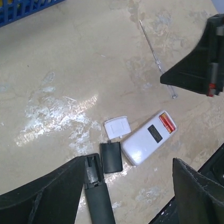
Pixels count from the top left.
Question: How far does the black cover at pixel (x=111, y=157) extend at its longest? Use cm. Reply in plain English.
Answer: It comes to about 6.0 cm.

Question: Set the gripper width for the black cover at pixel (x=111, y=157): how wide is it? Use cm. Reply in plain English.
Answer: Maybe 3.9 cm.

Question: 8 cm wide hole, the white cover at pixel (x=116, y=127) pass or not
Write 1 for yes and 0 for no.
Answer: 1

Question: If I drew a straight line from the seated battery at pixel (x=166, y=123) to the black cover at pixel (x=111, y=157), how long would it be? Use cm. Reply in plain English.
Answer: Around 14.1 cm.

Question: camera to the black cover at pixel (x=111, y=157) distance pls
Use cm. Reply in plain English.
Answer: That's 37.9 cm.

